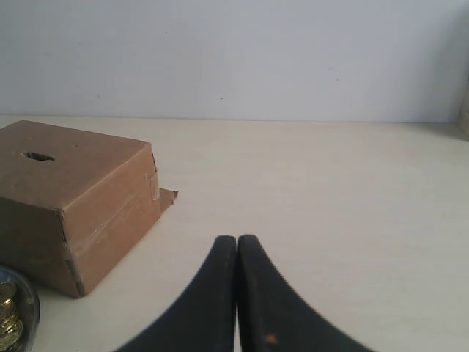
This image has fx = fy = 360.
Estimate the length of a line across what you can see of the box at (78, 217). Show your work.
Actual span ≈ 17.0 cm
Edges: (66, 294), (93, 133)
Span in the image = √((93 − 66)² + (294 − 133)²) = 163 px
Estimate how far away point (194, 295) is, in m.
0.079
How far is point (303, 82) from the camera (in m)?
0.652
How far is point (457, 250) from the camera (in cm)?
39.0
